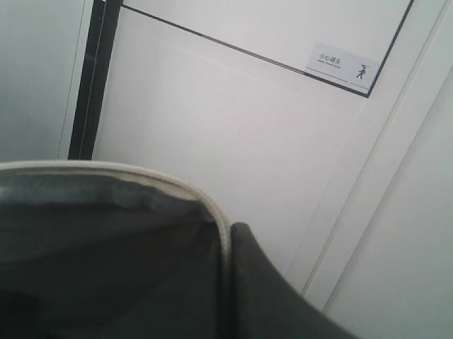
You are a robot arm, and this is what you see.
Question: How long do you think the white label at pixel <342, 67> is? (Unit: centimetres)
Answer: I'd guess 13.4 centimetres.

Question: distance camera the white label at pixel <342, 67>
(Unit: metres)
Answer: Close to 0.724 metres.

